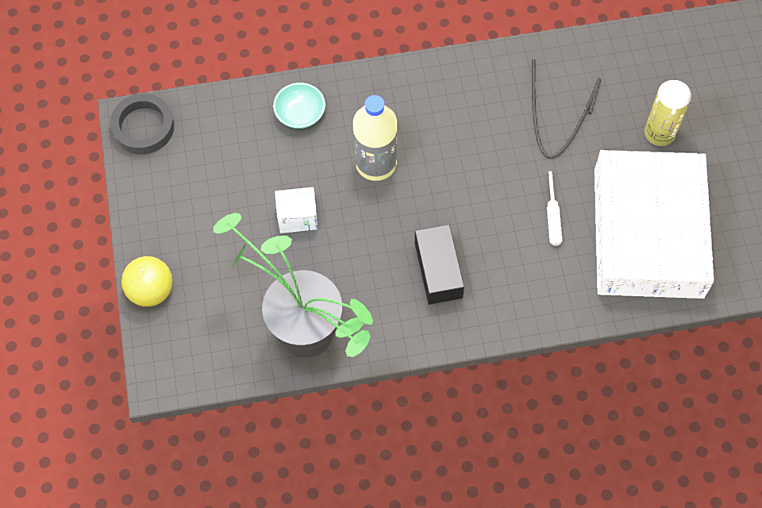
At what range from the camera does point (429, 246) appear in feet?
6.859

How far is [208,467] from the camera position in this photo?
8.920 feet

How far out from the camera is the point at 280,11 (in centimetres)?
317.4

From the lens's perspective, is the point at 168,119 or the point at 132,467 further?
the point at 132,467

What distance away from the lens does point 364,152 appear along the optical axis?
211.4 cm

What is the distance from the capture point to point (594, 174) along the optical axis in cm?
219.2

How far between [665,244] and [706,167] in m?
0.158

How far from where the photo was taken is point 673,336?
111.29 inches

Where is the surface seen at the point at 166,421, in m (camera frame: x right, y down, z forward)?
(-0.453, 0.354, 2.760)

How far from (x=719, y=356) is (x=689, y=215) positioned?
2.657 feet

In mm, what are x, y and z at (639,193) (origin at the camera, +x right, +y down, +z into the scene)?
(415, -97, 2101)

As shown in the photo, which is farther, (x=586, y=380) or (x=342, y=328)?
(x=586, y=380)

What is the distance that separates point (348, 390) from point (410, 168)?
734 millimetres

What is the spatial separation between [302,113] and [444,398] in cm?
80.9

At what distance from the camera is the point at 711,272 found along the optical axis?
204.4cm

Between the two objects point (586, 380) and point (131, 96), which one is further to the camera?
point (586, 380)

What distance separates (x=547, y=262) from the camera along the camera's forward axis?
213.1 centimetres

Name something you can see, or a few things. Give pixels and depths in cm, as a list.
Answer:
- block (439, 264): 207.8 cm
